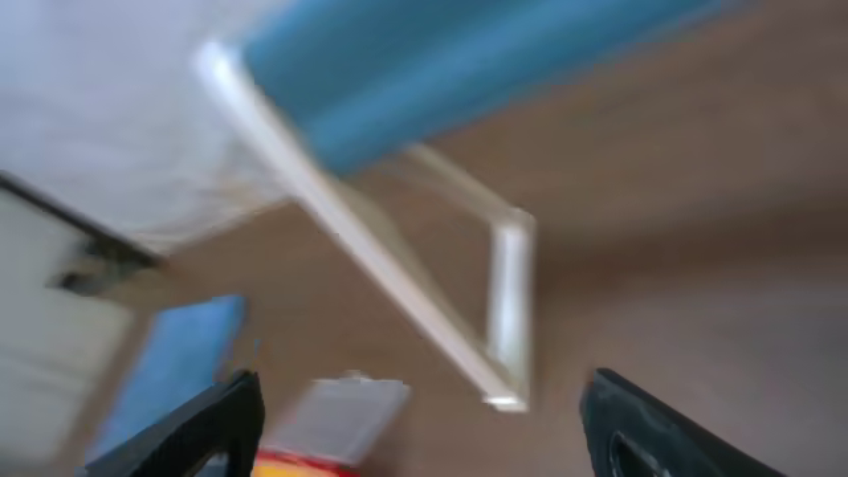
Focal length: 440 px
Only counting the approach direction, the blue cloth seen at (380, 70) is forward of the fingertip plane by 111 mm.
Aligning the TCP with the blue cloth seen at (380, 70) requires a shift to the left.
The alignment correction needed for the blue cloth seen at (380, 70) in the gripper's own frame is 19 mm left and 52 mm up.
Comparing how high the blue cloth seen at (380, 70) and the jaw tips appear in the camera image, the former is higher.
